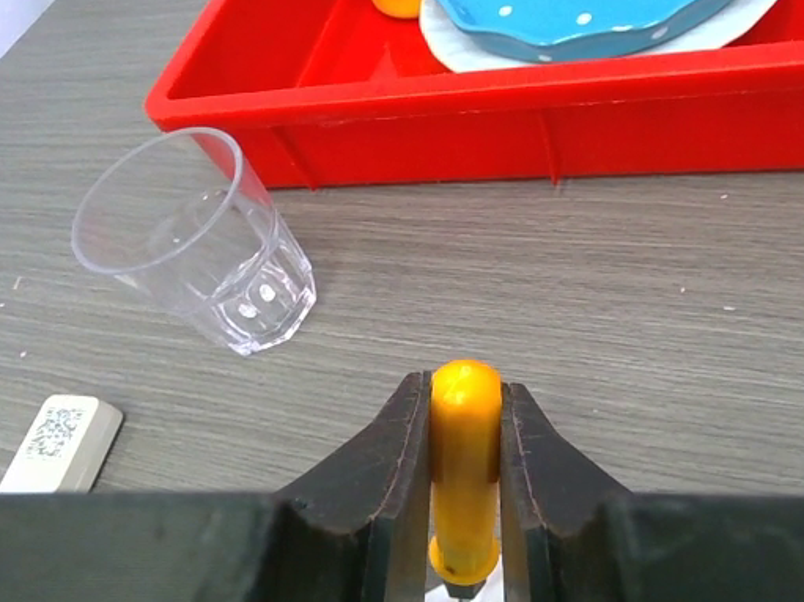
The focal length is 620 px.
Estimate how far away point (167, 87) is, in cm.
33.1
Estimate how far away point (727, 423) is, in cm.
24.3
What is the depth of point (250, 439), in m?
0.296
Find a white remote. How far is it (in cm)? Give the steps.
Pixel: (60, 455)
Opposite edges: (27, 436), (98, 471)
Span in the image = √((98 - 27)² + (471 - 436)²) = 79 px
Real span ≈ 3.9 cm
Distance = focal length × real span / span in the image = 620 × 3.9 / 79 = 30.6 cm
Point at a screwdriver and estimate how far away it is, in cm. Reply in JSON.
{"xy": [466, 401], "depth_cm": 12.0}
